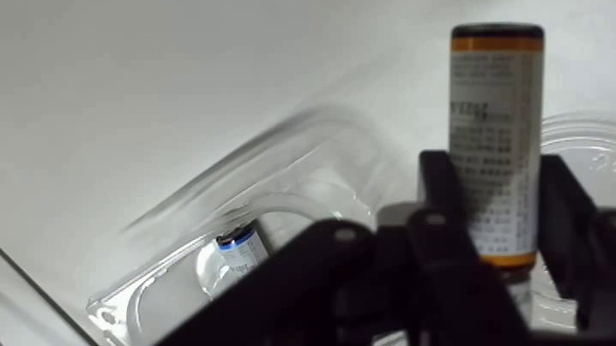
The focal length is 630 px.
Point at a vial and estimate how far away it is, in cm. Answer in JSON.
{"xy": [496, 129], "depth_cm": 15.0}
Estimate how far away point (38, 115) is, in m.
0.407
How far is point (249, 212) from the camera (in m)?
0.398
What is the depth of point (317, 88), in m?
0.348
